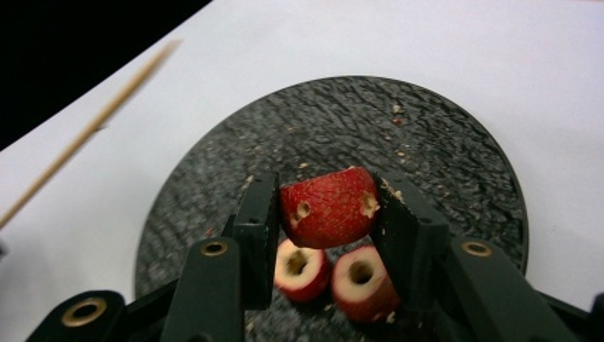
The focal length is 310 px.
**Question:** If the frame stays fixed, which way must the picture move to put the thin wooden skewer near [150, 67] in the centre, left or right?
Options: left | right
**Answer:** right

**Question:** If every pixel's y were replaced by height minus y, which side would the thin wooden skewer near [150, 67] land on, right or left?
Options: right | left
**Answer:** left

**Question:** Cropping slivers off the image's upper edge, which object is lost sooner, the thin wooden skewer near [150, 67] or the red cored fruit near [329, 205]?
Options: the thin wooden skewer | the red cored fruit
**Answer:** the thin wooden skewer

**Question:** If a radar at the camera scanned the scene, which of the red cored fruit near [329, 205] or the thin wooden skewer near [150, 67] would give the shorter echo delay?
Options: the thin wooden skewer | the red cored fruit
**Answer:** the red cored fruit

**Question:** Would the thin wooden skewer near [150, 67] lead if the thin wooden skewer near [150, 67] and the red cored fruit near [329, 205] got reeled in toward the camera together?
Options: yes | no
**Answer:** no

